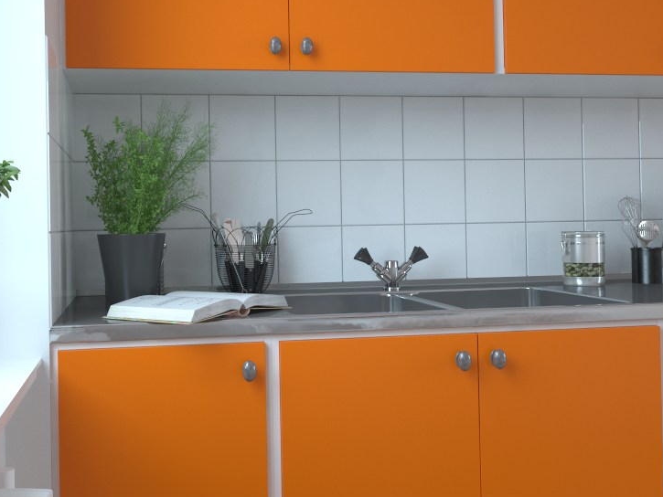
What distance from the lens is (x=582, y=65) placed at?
6.85 ft

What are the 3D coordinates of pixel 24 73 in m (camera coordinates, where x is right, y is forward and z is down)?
(-0.58, 1.47, -0.33)

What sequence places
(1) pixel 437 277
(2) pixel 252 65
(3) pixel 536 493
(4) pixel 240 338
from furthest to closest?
(1) pixel 437 277 > (2) pixel 252 65 > (3) pixel 536 493 > (4) pixel 240 338

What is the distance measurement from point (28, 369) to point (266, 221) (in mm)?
998

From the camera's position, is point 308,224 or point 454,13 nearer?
point 454,13

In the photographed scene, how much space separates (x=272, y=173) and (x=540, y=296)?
80cm

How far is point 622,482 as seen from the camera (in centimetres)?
179

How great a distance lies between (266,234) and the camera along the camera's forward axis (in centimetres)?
219

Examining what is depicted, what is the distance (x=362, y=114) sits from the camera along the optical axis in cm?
232

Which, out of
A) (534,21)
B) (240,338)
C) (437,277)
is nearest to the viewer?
(240,338)

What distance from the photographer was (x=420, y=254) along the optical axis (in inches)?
88.2

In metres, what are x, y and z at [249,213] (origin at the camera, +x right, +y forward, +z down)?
(-0.23, 2.25, -0.10)

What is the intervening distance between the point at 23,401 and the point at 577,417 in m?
1.12

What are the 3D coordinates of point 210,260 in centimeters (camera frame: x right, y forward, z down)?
(-34, 223, 3)

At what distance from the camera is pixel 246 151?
2.25 m

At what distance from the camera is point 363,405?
165 centimetres

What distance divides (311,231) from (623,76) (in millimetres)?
912

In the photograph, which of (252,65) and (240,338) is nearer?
(240,338)

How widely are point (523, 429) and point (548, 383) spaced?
109 mm

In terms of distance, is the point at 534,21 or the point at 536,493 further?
the point at 534,21

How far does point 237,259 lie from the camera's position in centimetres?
206

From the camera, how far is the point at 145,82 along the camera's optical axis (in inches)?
79.0

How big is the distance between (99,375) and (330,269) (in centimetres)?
92
